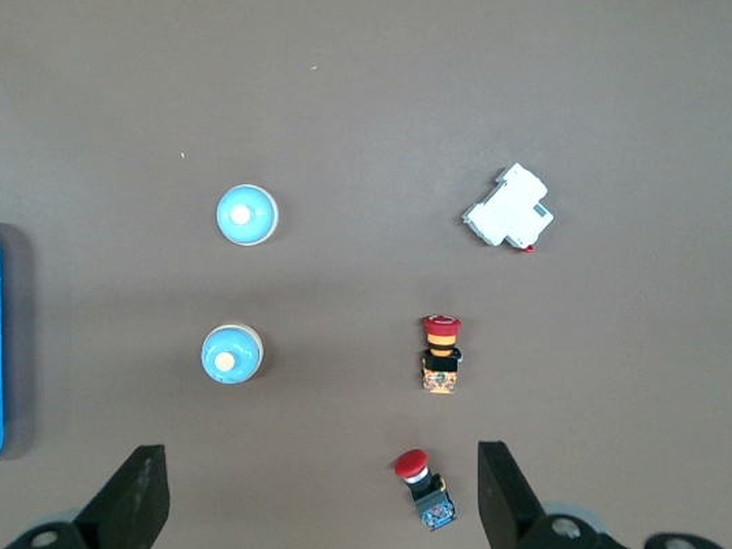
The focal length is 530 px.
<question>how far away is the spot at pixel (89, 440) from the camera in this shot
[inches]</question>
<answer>23.1 inches</answer>
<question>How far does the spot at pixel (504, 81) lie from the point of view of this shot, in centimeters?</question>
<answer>54.9 centimeters</answer>
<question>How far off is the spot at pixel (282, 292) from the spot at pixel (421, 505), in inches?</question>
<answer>10.6 inches</answer>
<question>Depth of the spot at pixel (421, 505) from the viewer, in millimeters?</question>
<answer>565 millimeters</answer>
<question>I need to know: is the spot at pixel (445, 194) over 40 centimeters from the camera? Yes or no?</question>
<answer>yes</answer>
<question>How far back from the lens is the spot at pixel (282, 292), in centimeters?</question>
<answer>57.1 centimeters</answer>
